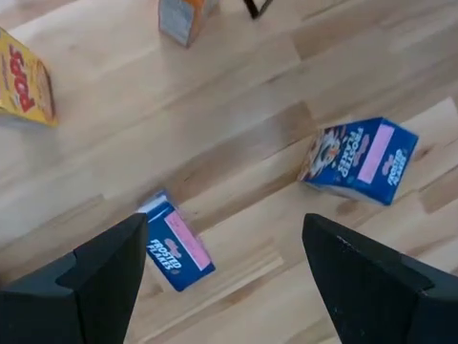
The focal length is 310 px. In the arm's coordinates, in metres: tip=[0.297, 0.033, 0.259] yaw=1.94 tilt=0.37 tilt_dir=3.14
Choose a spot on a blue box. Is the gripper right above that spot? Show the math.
Blue box: at (176, 252)
Spot straight below the gripper: (180, 188)
Error right in the picture ≈ -0.011 m
Error up in the picture ≈ -0.046 m
Picture right, in the arm's axes = (cos(yaw), sin(yaw)) = (cos(1.94), sin(1.94)) = (-0.361, 0.933)
Picture up, in the arm's axes = (-sin(yaw), cos(yaw)) = (-0.933, -0.361)
Move = error right · picture right + error up · picture up = -0.011 · (-0.361, 0.933) + (-0.046) · (-0.933, -0.361) = (0.047, 0.006) m
Goal = tip + move = (0.297, 0.033) + (0.047, 0.006) = (0.344, 0.039) m
Length of the move = √(0.047² + 0.006²) = 0.047 m
Lined up (within 0.02 m)? 0.047 ≥ 0.02, so no
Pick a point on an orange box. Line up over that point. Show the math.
Orange box: at (175, 25)
Spot straight below the gripper: (180, 188)
Error right in the picture ≈ -0.007 m
Error up in the picture ≈ 0.178 m
Picture right, in the arm's axes = (cos(yaw), sin(yaw)) = (cos(1.94), sin(1.94)) = (-0.361, 0.933)
Picture up, in the arm's axes = (-sin(yaw), cos(yaw)) = (-0.933, -0.361)
Move = error right · picture right + error up · picture up = -0.007 · (-0.361, 0.933) + 0.178 · (-0.933, -0.361) = (-0.164, -0.071) m
Goal = tip + move = (0.297, 0.033) + (-0.164, -0.071) = (0.133, -0.038) m
Length of the move = √((-0.164)² + (-0.071)²) = 0.179 m
Already lined up (within 0.02 m)? 0.179 ≥ 0.02, so no
